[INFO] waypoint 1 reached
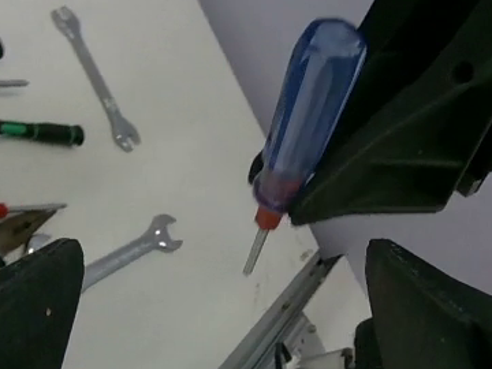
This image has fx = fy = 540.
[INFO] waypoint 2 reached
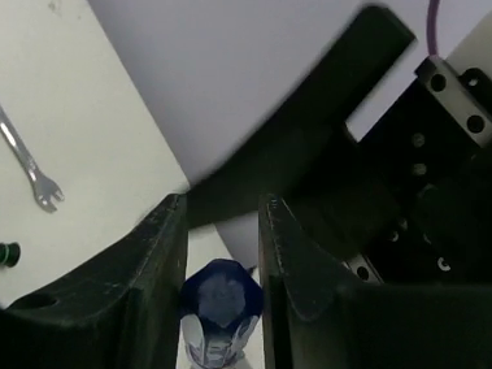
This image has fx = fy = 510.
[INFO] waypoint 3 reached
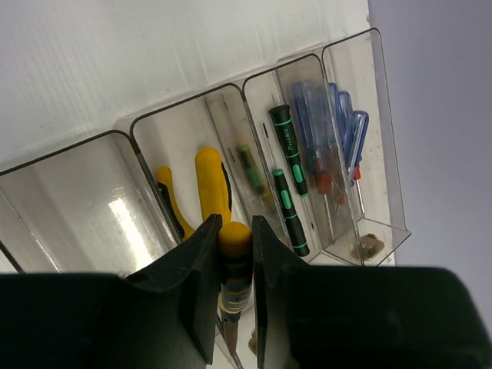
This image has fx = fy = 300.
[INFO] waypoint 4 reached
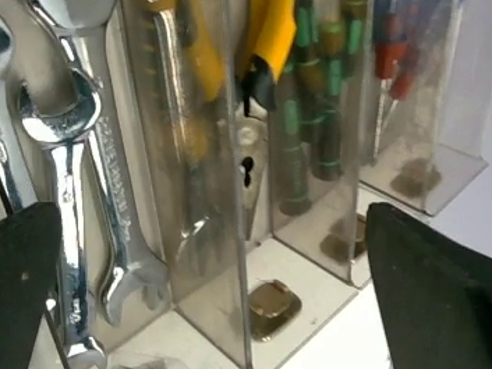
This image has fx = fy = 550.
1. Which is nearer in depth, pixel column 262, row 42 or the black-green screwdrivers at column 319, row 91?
pixel column 262, row 42
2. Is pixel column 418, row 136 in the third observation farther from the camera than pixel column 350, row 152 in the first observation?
yep
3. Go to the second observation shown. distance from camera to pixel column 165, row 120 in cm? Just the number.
80.1
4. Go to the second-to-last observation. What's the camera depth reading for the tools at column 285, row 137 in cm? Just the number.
29.0
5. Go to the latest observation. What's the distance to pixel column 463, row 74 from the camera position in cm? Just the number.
44.1
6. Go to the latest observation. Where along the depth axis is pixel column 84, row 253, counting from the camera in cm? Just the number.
22.9
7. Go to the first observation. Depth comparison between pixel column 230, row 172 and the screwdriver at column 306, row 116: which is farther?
pixel column 230, row 172
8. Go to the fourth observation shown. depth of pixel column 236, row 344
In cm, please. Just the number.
26.5
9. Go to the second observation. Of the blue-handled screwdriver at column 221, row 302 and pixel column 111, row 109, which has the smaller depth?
blue-handled screwdriver at column 221, row 302
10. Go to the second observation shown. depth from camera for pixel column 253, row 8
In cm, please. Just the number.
72.9
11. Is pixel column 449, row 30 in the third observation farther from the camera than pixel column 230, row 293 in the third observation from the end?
yep
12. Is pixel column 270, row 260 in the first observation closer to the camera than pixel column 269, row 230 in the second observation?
nope
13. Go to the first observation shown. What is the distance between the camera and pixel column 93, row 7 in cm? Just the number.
59.6
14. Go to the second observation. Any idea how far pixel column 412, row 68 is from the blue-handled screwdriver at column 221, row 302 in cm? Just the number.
64.7
